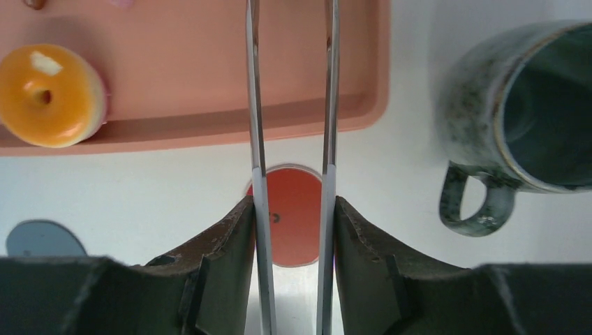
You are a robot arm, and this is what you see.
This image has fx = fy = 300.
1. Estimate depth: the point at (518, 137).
21.1 cm
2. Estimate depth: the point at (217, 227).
10.1 cm
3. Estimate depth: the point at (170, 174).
25.6 cm
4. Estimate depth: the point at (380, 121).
23.2 cm
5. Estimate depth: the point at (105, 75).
22.7 cm
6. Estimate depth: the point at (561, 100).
19.5 cm
